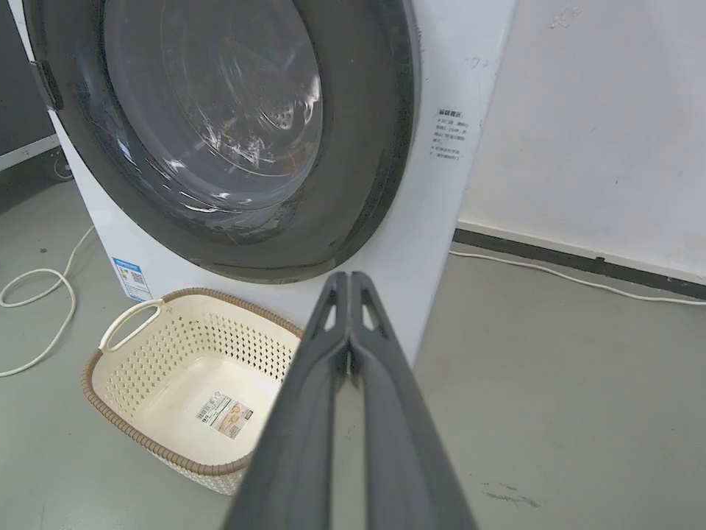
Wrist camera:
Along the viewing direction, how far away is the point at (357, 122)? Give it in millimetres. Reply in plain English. The depth of the point at (357, 122) is 342 mm.
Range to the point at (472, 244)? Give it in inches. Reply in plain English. From the lens, the point at (472, 244) is about 40.5 in away.
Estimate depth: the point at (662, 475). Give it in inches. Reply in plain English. From the viewpoint of this photo, the point at (662, 475) is 22.7 in away.
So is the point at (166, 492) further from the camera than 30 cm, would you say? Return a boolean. True
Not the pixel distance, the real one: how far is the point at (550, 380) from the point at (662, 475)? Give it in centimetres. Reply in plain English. Measured point to point, the point at (550, 380) and the point at (662, 475) are 21.5 cm apart.
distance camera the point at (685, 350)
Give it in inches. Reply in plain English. The distance from the camera to the point at (685, 350) is 30.8 in.
